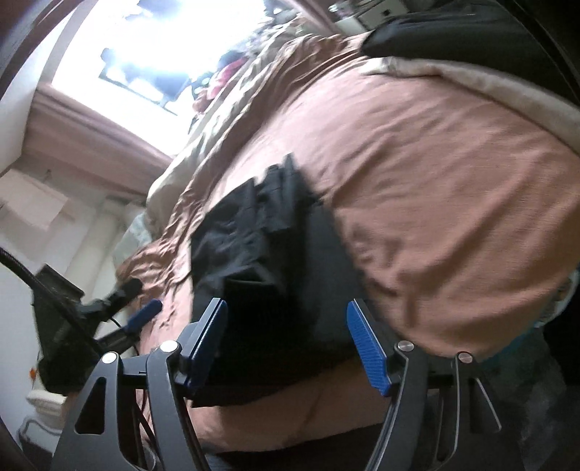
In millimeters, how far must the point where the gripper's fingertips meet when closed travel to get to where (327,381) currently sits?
122

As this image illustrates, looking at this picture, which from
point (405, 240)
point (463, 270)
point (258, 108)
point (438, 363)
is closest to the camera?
point (438, 363)

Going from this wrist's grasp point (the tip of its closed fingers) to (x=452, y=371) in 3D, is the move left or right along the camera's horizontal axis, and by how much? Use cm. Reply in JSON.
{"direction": "right", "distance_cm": 5.9}

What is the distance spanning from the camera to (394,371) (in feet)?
0.21

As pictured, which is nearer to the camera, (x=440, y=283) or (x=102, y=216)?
(x=440, y=283)

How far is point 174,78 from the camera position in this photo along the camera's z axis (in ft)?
4.47

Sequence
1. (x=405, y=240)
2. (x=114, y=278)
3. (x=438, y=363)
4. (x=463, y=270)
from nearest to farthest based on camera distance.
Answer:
(x=438, y=363) → (x=463, y=270) → (x=405, y=240) → (x=114, y=278)

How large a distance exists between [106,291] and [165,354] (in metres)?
1.61

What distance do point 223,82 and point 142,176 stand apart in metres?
0.98

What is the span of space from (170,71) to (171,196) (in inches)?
48.78

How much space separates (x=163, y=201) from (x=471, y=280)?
1.40 metres

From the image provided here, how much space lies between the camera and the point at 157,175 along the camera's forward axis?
60.48 inches

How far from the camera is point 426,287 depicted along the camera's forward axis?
0.17 meters

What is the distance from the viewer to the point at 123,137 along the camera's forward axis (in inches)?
48.10

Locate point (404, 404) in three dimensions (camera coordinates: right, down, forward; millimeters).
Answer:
(33, 45, 45)

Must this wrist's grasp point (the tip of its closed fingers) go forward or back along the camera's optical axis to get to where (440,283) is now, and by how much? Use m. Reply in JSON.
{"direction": "forward", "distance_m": 0.029}

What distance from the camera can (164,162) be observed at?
4.863ft

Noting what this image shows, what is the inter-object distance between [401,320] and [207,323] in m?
0.16

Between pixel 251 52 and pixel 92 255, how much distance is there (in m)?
1.88

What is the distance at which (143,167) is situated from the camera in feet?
4.75

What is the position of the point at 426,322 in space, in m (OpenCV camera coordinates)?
(0.116, 0.063, 0.154)

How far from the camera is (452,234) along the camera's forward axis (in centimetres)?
16.6

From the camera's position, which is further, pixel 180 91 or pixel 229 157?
pixel 180 91

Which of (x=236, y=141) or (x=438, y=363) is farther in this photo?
(x=236, y=141)

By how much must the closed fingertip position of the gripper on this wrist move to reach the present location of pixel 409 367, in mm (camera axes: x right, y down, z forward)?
(40, 5, -69)

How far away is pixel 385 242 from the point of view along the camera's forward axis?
22.3 centimetres

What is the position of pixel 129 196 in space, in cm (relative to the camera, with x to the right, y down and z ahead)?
(-134.3, -41.6, 157.4)
